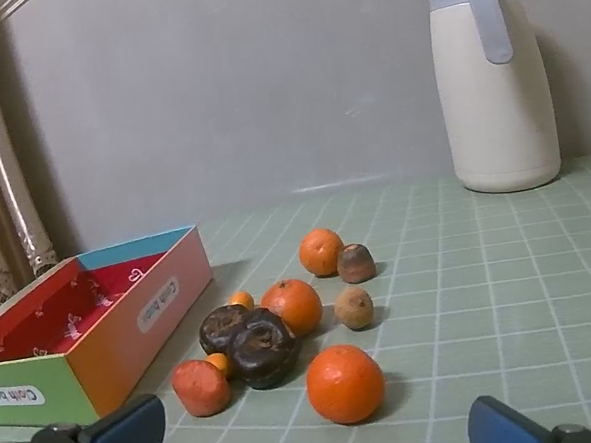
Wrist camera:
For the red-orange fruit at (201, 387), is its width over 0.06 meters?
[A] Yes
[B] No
[B] No
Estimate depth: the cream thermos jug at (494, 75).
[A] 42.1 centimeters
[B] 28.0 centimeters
[A] 42.1 centimeters
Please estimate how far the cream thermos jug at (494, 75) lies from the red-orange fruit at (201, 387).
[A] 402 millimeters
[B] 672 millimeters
[A] 402 millimeters
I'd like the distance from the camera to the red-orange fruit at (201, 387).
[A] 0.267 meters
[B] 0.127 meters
[A] 0.267 meters
